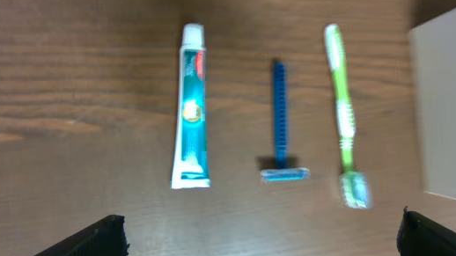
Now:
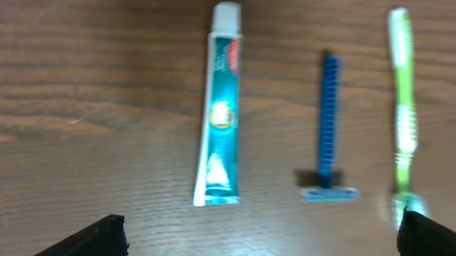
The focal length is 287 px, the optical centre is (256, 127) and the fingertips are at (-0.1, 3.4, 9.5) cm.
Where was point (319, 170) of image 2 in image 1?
[276, 155]
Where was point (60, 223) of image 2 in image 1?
[57, 208]
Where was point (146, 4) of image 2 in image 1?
[129, 27]
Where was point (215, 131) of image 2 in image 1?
[187, 124]
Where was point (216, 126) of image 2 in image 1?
[188, 120]
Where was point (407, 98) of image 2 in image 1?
[344, 94]
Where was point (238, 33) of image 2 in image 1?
[202, 47]
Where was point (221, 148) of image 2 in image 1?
[193, 138]
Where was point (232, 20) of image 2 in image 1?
[198, 37]
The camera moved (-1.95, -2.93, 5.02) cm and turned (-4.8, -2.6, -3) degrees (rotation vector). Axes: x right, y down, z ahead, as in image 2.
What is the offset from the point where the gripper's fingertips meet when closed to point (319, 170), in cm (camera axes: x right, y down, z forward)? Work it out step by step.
In image 1: (276, 155)
Lens distortion: small
With the camera's turn undone = (276, 155) rotated by (4.8, 2.6, 3) degrees = (288, 132)
Parallax in y = 132 - 170 = -38 px
Pixels from centre = 132 - 127 = 5 px
Depth = (focal length × move down - pixels from centre × move ahead) / parallax = (287 × (-2.93) - 5 × 5.02) / (-38) = (-840.91 - 25.1) / (-38) = -866.01 / (-38) = 22.8 cm
Right of the camera = (x - centre x) × depth / focal length = (319 - 256) × 22.8 / 287 = 5.0 cm
Down from the camera = (y - centre y) × depth / focal length = (170 - 127) × 22.8 / 287 = 3.4 cm
From the fingertips = (right, down, depth) - fingertips = (5.0, 3.4, 22.8) - (-0.1, 3.4, 9.5) = (5.1, 0.0, 13.3) cm
Would closing now pinch that exact spot? no
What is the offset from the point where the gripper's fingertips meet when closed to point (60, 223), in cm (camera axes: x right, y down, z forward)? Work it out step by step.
In image 1: (57, 208)
Lens distortion: small
With the camera's turn undone = (57, 208) rotated by (4.8, 2.6, 3) degrees = (76, 171)
Parallax in y = 171 - 223 = -52 px
Pixels from centre = 171 - 127 = 44 px
Depth = (focal length × move down - pixels from centre × move ahead) / parallax = (287 × (-2.93) - 44 × 5.02) / (-52) = (-840.91 - 220.88) / (-52) = -1061.79 / (-52) = 20.4 cm
Right of the camera ≈ -14.2 cm
Down from the camera ≈ 7.0 cm
From the fingertips = (right, down, depth) - fingertips = (-14.2, 7.0, 20.4) - (-0.1, 3.4, 9.5) = (-14.1, 3.6, 10.9) cm
Would closing now pinch that exact spot? no
